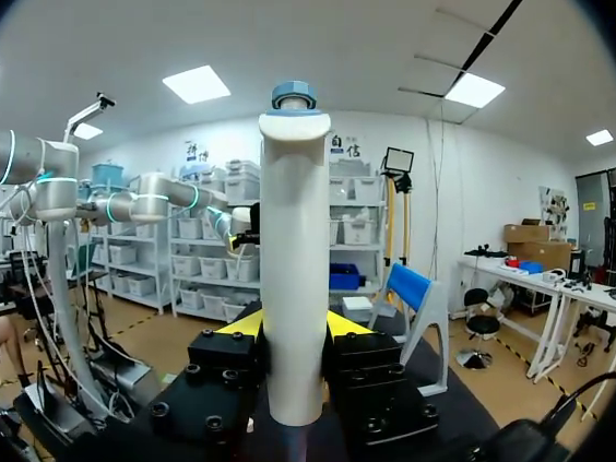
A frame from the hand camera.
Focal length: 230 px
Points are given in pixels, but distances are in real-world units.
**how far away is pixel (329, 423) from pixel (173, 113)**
about 342 cm

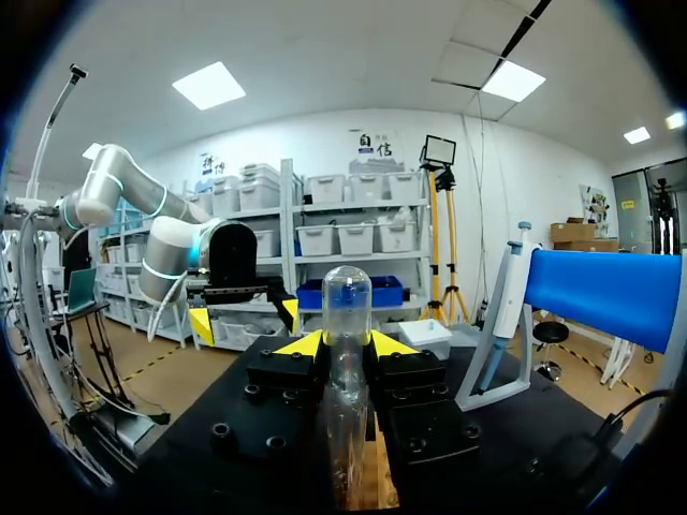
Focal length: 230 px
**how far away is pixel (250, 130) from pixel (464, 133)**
about 265 cm

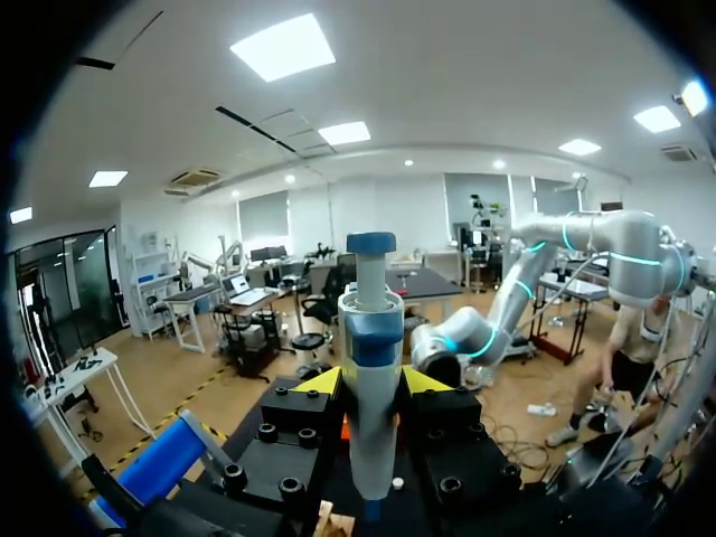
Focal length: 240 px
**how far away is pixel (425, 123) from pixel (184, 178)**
about 376 cm

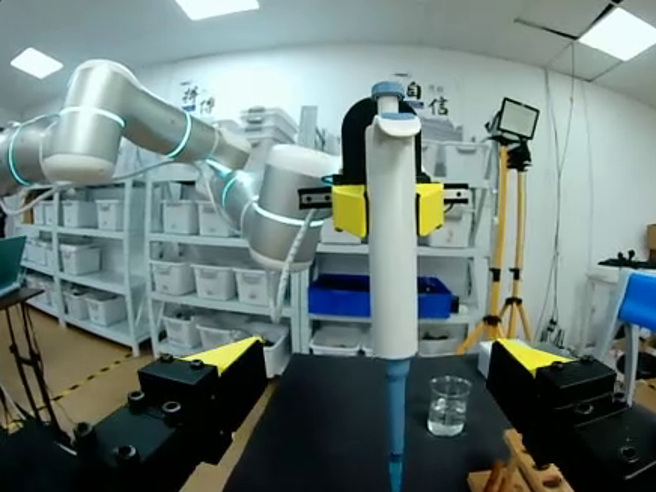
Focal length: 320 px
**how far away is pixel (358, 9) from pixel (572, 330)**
about 323 cm

